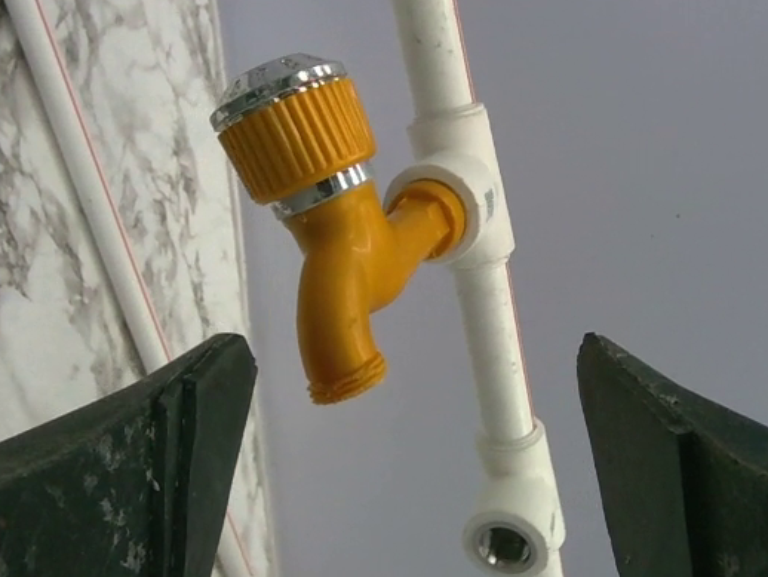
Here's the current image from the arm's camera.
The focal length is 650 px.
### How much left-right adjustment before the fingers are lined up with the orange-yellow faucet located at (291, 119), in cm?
Left: 3.0 centimeters

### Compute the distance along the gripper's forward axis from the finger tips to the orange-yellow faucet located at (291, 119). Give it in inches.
1.8 inches

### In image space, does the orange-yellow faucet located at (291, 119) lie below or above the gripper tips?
Above

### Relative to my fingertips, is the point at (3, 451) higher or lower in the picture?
Lower

